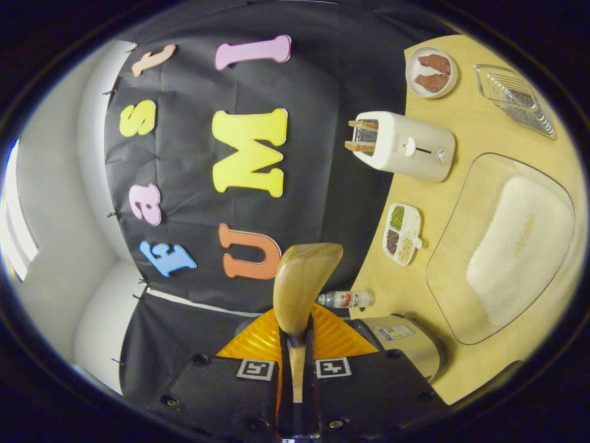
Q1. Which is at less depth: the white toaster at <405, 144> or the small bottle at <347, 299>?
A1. The white toaster

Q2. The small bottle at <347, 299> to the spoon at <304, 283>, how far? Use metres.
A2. 0.537 m

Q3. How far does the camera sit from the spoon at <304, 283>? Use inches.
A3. 3.8 in

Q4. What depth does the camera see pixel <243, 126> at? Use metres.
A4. 0.599 m

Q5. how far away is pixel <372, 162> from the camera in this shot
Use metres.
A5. 0.357 m

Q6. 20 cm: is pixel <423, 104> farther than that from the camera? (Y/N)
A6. Y

